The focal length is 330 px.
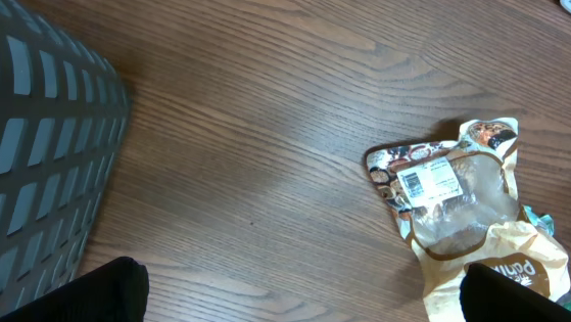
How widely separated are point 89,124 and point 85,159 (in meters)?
0.03

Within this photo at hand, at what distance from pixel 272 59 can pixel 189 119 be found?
101mm

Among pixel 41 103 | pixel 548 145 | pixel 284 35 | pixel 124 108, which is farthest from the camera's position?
pixel 548 145

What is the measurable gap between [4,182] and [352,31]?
0.979 feet

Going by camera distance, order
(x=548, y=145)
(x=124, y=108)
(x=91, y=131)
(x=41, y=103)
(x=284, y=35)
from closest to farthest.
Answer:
(x=41, y=103) → (x=91, y=131) → (x=124, y=108) → (x=284, y=35) → (x=548, y=145)

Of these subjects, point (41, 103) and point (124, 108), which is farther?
point (124, 108)

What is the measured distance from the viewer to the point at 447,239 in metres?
0.33

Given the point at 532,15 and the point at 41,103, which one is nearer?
the point at 41,103

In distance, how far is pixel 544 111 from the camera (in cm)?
35.1

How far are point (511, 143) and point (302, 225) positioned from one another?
0.732 ft

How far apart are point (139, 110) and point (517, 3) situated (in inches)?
15.99

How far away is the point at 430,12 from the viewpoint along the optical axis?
0.33m

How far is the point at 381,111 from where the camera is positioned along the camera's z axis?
0.34 metres

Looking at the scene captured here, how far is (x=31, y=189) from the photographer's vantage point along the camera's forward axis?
0.606 feet

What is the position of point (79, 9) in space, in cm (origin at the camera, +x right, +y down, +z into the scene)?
(-19.3, -14.2, 31.8)

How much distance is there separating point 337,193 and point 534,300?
28.3 cm

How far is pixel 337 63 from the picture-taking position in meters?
0.34

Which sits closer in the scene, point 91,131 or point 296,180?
point 91,131

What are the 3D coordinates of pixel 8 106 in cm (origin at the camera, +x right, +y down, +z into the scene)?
(-11.7, -2.3, 14.5)

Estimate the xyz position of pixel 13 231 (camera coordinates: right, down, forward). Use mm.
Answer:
(-145, 38, 183)

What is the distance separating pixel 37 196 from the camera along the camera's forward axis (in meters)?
0.20

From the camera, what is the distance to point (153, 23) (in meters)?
0.32

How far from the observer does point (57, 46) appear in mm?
185
